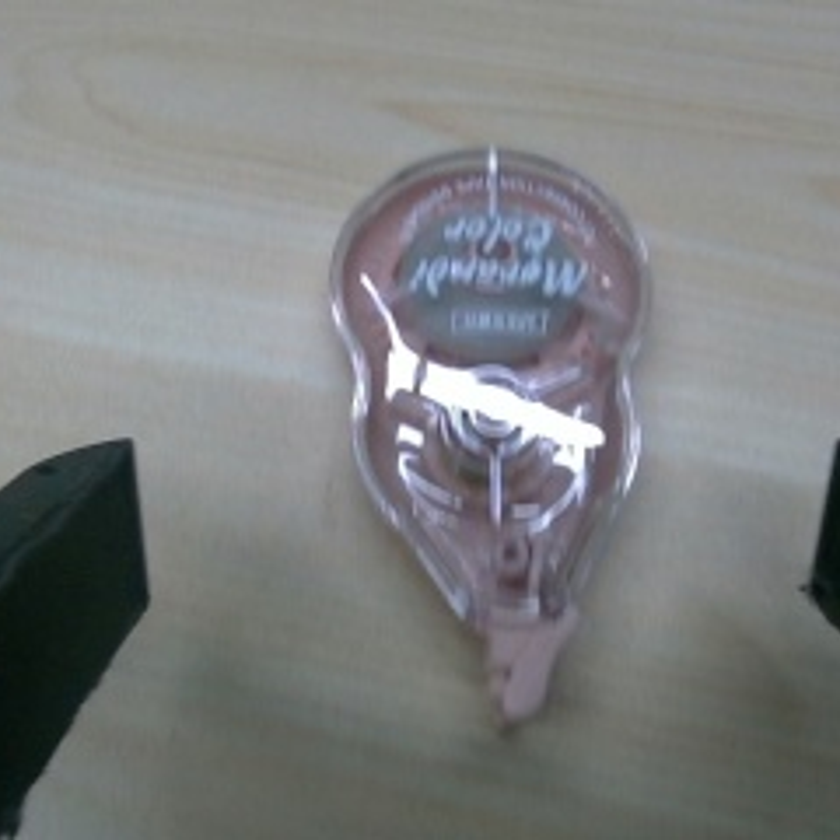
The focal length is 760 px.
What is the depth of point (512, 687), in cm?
9.1
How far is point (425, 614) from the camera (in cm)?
11.0
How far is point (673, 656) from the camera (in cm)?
10.6
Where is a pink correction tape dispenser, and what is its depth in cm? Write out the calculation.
Position in the image: (488, 271)
Edge pixels: (355, 435), (638, 435)
Size in the image = 638 − 355 = 283 px
True size ≈ 4.1 cm
Depth = focal length × true size / size in the image = 760 × 4.1 / 283 = 11.0 cm
